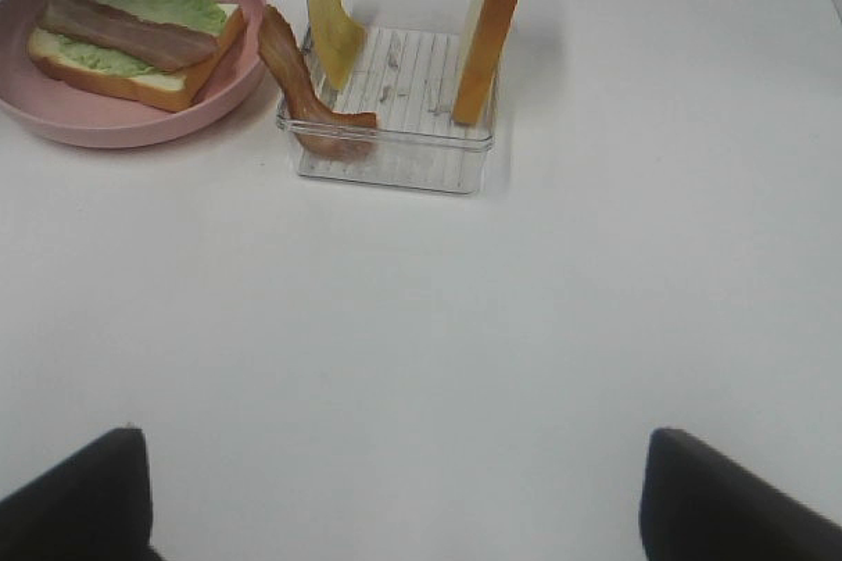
If you subtract the horizontal image position of the white bread slice near (x=488, y=20) from that of the yellow cheese slice near (x=337, y=36), measured from the left edge, is the result positive?
Answer:
no
Starting at the white bread slice near (x=488, y=20) in the picture, which horizontal direction leads toward the yellow cheese slice near (x=337, y=36), right or left?
Answer:
left
Counting everything to the gripper's right as seen by the camera, is the sandwich near (x=146, y=45) one of the things counted?
Answer:
no
